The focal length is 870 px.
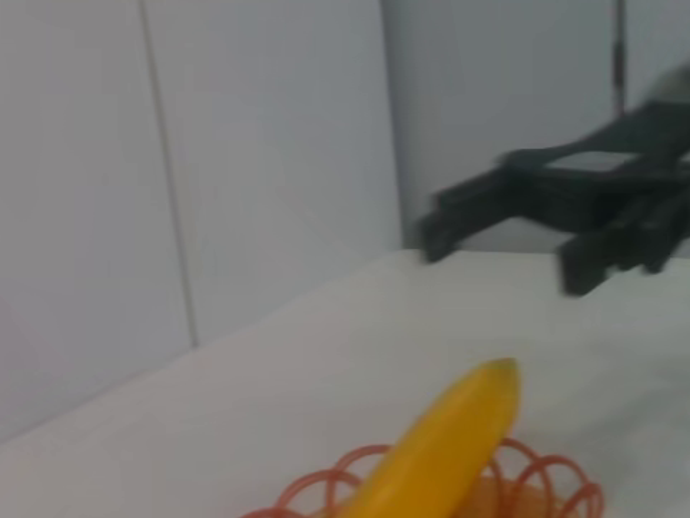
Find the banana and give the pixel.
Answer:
[421, 482]

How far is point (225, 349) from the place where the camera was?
2.281ft

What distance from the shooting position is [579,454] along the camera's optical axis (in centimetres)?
46.6

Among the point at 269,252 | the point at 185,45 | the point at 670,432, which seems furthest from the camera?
the point at 269,252

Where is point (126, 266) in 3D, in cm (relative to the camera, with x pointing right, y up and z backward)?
(-15.9, -0.6, -63.5)

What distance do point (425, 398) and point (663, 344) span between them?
0.185 metres

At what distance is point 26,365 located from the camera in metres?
0.564

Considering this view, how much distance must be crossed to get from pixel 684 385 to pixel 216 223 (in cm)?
37.7

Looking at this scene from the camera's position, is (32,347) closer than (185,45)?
Yes

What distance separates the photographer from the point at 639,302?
72.0 cm

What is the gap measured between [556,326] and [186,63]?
0.352 meters

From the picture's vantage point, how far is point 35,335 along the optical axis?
568 mm

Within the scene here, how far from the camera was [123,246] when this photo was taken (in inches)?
24.85

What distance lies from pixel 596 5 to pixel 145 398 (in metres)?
0.584

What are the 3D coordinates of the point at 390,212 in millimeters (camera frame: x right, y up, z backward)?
(51, 53, -982)

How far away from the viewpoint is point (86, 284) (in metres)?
0.603

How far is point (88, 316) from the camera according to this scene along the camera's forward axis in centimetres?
60.6

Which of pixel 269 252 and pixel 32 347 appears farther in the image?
pixel 269 252
